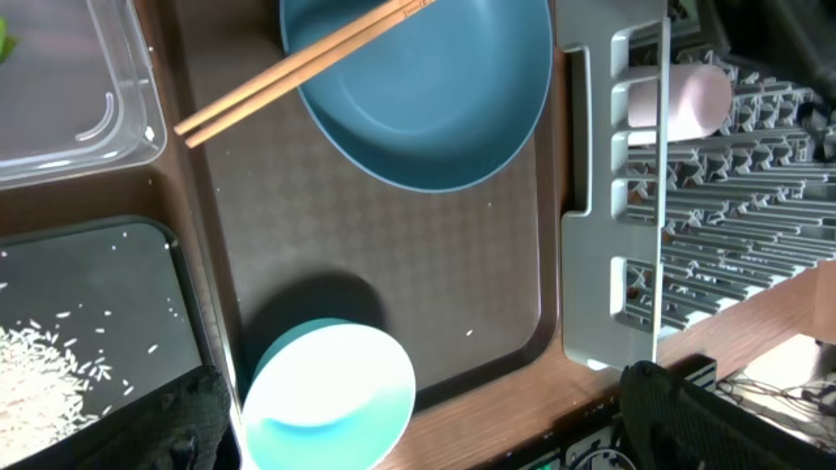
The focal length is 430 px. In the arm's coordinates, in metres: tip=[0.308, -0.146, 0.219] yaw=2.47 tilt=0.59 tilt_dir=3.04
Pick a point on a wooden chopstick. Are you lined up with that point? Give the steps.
Wooden chopstick: pixel (285, 67)
Where the gripper would land: (257, 239)
Gap right in the image ≈ 0.009 m
Gap up in the image ≈ 0.101 m
Image right, in the arm's axes = (cos(yaw), sin(yaw)) = (cos(2.47), sin(2.47)) = (-0.783, 0.622)
Image up, in the arm's axes = (-sin(yaw), cos(yaw)) = (-0.622, -0.783)
Move = gap right · image right + gap up · image up = 0.009 · (-0.783, 0.622) + 0.101 · (-0.622, -0.783) = (-0.070, -0.073) m
New position = tip + move = (0.308, -0.146) + (-0.070, -0.073) = (0.238, -0.219) m
Distance to move = √((-0.070)² + (-0.073)²) = 0.101 m
Lined up (within 0.02 m)? 0.101 ≥ 0.02, so no
